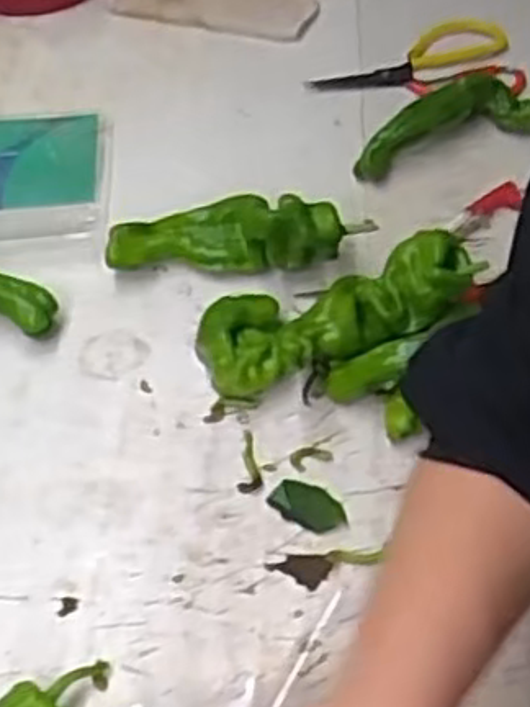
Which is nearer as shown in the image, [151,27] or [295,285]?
[295,285]

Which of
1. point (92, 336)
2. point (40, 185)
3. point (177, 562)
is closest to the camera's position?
point (177, 562)

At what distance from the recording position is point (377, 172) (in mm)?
768

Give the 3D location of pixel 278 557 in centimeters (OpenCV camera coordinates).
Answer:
(0.9, 12.1, 61.1)

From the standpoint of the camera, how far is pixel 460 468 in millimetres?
425

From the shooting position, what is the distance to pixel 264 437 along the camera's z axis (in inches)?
25.68

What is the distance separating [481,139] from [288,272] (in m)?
0.21

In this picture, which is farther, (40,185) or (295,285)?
(40,185)

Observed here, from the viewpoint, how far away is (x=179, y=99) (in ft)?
2.72

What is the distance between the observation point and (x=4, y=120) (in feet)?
2.74

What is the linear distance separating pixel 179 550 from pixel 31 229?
10.88 inches

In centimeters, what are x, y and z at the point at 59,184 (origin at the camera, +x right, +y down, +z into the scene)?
(-15.6, -13.0, 79.3)

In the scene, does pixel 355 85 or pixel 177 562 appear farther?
pixel 355 85

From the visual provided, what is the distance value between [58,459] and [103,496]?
0.04m

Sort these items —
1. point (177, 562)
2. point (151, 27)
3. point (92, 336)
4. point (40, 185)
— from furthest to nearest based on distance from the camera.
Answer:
point (151, 27) > point (40, 185) > point (92, 336) > point (177, 562)

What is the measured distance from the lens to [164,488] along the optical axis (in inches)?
25.19

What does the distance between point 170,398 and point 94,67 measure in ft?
1.10

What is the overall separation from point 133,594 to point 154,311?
20.6 cm

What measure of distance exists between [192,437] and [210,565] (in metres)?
0.09

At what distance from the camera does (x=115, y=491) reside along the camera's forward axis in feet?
2.10

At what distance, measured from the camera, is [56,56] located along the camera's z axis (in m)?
0.87

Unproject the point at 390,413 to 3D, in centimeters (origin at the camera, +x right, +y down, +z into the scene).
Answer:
(8.0, 3.8, 64.0)

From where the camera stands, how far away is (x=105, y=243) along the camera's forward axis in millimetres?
735
